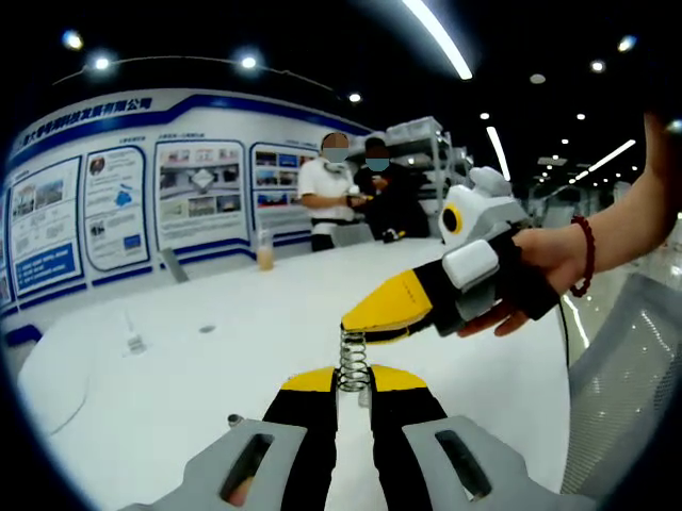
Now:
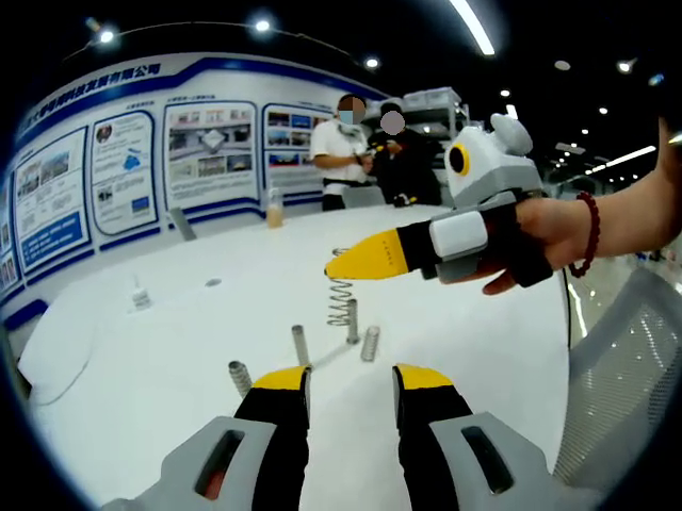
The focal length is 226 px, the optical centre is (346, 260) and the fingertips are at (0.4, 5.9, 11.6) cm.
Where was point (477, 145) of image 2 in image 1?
[465, 201]
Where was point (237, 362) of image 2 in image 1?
[235, 415]
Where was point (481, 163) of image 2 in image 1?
[471, 214]
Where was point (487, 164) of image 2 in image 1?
[476, 212]
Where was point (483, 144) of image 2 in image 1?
[469, 198]
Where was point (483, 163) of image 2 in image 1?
[473, 213]
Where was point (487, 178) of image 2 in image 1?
[479, 221]
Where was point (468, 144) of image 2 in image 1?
[458, 204]
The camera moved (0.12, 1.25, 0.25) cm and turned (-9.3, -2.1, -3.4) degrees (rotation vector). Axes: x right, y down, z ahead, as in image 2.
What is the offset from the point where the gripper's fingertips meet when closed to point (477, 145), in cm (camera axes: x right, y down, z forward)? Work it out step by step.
In image 1: (465, 201)
Lens distortion: too large to triangulate
Depth by eye ≈ 12.9 cm
Right of the camera ≈ 9.6 cm
Down from the camera ≈ -8.4 cm
Offset = (right, down, depth) - fingertips = (9.6, -8.4, 12.9) - (0.4, 5.9, 11.6) = (9.2, -14.3, 1.3) cm
Between the fingers? no
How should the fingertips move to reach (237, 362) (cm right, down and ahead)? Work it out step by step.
In image 1: (235, 415)
Lens distortion: too large to triangulate
Depth by eye ≈ 15.5 cm
Right of the camera ≈ -8.9 cm
Down from the camera ≈ 8.3 cm
Offset = (right, down, depth) - fingertips = (-8.9, 8.3, 15.5) - (0.4, 5.9, 11.6) = (-9.3, 2.4, 3.9) cm
Between the fingers? no
